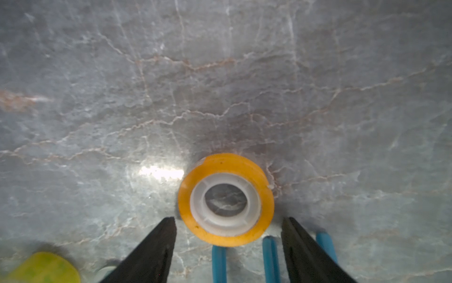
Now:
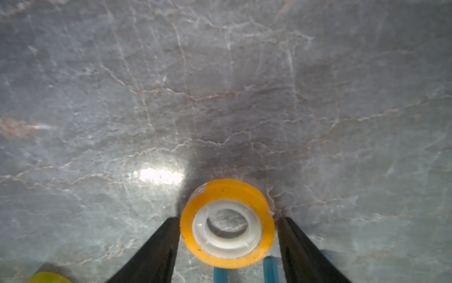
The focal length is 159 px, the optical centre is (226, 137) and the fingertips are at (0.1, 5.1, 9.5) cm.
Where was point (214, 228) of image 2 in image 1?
[212, 205]
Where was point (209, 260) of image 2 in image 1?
[207, 237]
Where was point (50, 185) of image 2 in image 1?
[48, 160]
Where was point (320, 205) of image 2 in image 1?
[321, 181]
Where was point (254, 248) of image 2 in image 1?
[253, 225]
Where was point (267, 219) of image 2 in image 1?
[266, 193]
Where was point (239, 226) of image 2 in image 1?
[238, 204]
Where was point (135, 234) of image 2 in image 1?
[133, 212]
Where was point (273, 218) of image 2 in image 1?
[273, 194]
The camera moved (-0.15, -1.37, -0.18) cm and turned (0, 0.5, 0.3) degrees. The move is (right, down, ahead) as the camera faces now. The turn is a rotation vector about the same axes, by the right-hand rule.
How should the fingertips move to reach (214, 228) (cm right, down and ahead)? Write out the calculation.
Same point in image 1: (212, 205)
Lens distortion: small, but non-square pixels can throw off triangulation
Depth by eye ≈ 10.0 cm
Right of the camera ≈ -0.8 cm
Down from the camera ≈ 5.3 cm
From the fingertips = (right, down, depth) - fingertips = (-0.8, 5.3, 10.0) - (0.1, 5.1, 9.5) = (-0.9, 0.2, 0.5) cm
Would the fingertips close on that exact spot? yes
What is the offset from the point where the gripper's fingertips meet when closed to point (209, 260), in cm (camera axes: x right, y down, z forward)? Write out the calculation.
Same point in image 1: (207, 237)
Lens distortion: small, but non-square pixels can throw off triangulation
Depth by eye ≈ 9.5 cm
Right of the camera ≈ -1.0 cm
Down from the camera ≈ 6.9 cm
From the fingertips = (right, down, depth) - fingertips = (-1.0, 6.9, 9.5) - (0.1, 5.1, 9.5) = (-1.1, 1.8, 0.0) cm
Would the fingertips close on that exact spot? maybe
